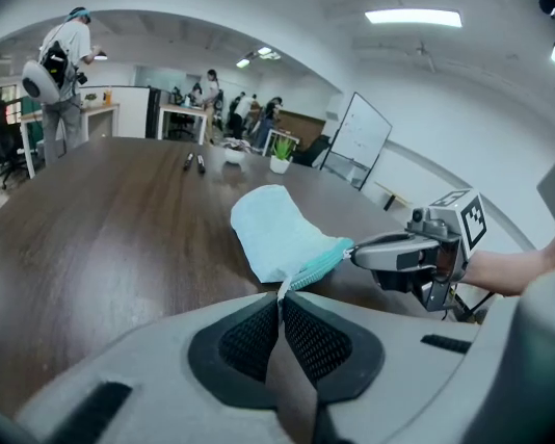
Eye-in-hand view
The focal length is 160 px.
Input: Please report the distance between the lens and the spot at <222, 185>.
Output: 0.34 m.
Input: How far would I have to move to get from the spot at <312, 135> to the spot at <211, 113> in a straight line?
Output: 2.61 m.
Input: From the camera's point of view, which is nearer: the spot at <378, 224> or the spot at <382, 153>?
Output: The spot at <378, 224>.
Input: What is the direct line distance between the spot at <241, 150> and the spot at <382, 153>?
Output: 3.16 m.
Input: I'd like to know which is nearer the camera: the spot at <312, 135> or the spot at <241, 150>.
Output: The spot at <241, 150>.
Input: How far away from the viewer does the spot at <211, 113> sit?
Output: 2.55 m.
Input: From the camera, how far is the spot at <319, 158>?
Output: 3.14 m.
